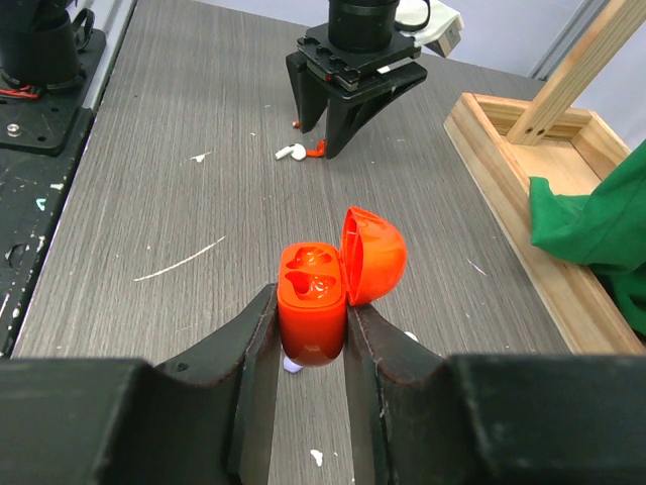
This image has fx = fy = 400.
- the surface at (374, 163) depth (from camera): 448 millimetres.
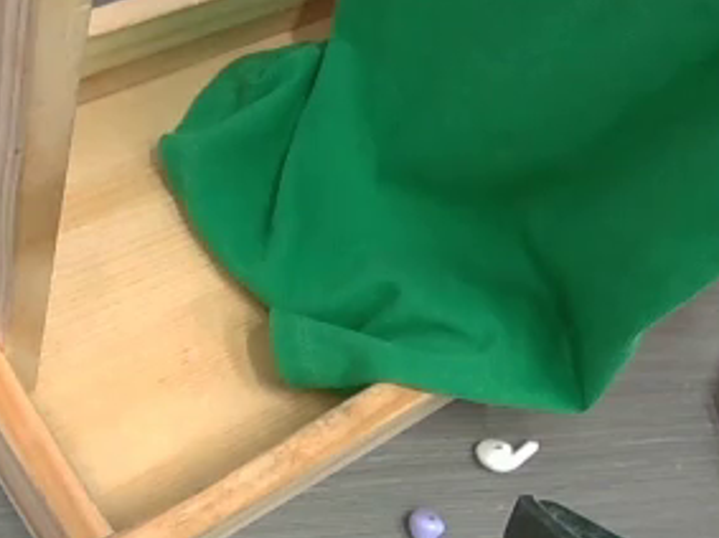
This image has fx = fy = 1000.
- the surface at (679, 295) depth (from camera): 368 millimetres.
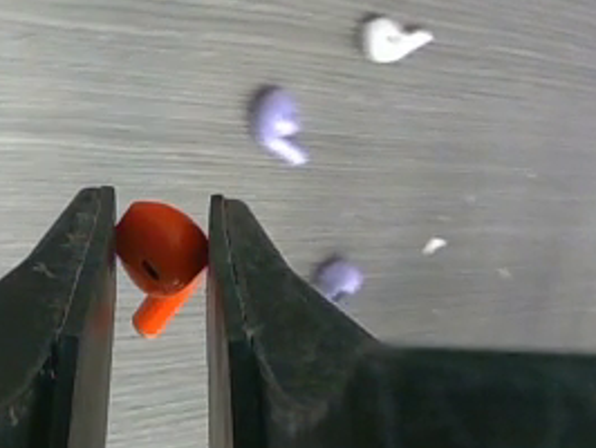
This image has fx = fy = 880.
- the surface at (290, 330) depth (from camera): 89 millimetres.
